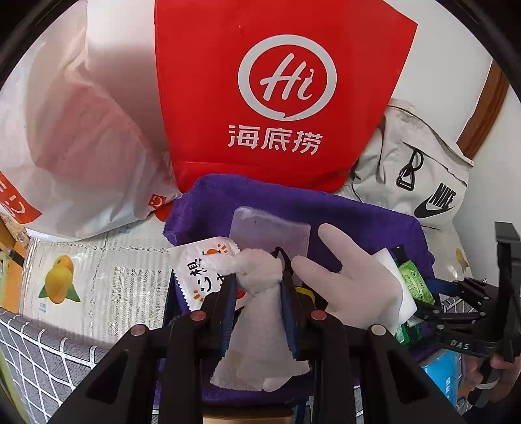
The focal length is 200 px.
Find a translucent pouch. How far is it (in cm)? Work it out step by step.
Pixel: (270, 232)
Endpoints: (231, 225), (309, 240)
Size in pixels = √((309 - 231)² + (240 - 225)²) = 79 px
Physical size ≈ 8.9 cm
Distance = focal length × physical size / size in pixels = 200 × 8.9 / 79 = 22.5 cm
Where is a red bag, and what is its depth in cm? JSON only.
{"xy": [280, 98], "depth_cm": 15.0}
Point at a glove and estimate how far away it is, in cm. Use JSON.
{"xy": [352, 287], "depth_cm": 12.9}
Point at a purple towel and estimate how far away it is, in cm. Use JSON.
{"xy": [358, 209], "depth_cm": 24.1}
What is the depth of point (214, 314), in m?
0.079
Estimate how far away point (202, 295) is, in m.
0.140
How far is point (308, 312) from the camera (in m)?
0.081
